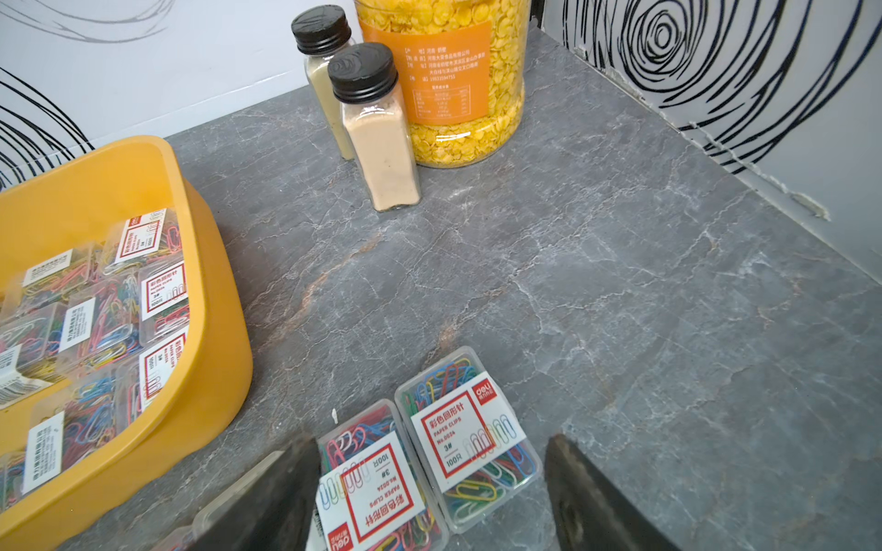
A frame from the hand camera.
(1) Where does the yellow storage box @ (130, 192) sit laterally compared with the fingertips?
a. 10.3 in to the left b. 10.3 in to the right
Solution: a. 10.3 in to the left
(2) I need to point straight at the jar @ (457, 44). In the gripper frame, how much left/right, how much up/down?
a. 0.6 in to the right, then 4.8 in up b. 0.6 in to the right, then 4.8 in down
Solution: a. 0.6 in to the right, then 4.8 in up
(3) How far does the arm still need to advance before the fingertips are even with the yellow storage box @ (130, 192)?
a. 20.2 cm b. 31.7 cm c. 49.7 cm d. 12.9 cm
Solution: a. 20.2 cm
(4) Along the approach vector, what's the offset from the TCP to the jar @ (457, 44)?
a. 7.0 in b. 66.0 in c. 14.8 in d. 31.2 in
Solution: a. 7.0 in
